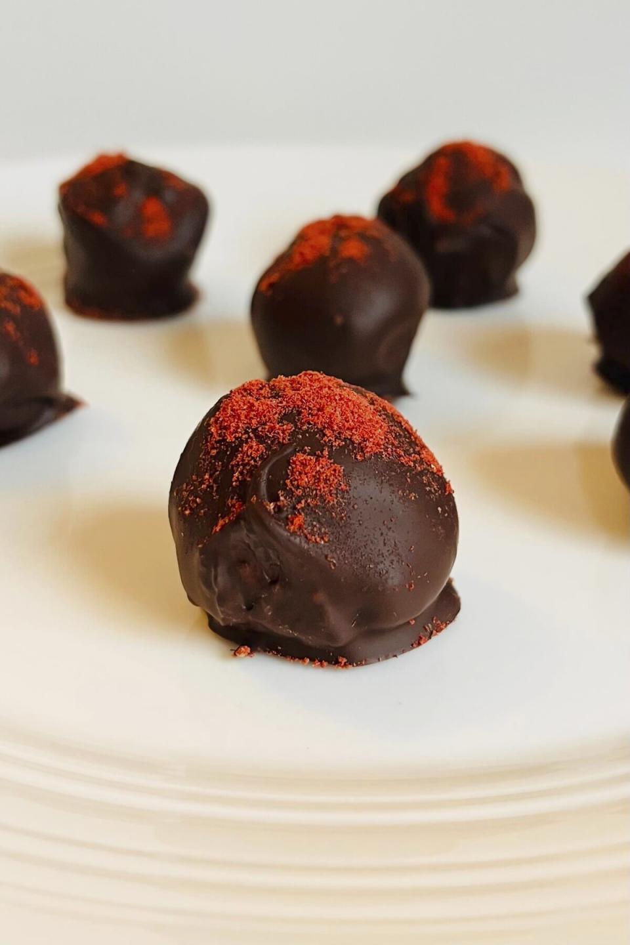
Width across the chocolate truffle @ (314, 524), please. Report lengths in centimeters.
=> 2.9 cm
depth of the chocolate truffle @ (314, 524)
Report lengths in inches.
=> 7.1 in
